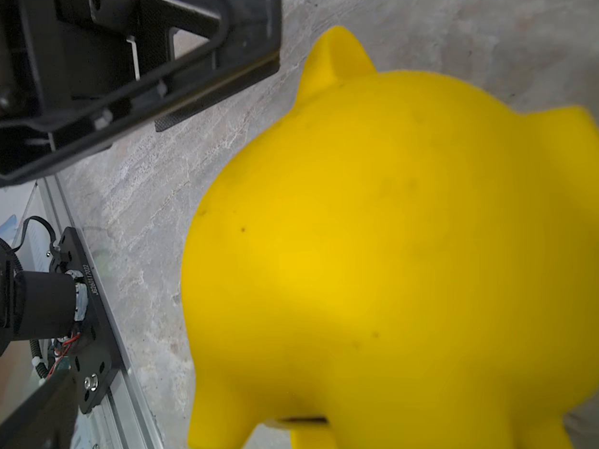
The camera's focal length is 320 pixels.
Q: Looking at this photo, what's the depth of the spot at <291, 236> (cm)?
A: 6.7cm or so.
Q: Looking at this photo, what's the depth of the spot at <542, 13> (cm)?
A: 14.9cm or so.
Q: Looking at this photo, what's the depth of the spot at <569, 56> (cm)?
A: 14.4cm or so.
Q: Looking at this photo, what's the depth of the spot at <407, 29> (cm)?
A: 17.4cm or so.
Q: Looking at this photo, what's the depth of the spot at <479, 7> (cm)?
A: 15.9cm or so.
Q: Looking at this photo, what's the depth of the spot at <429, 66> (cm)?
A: 16.6cm or so.
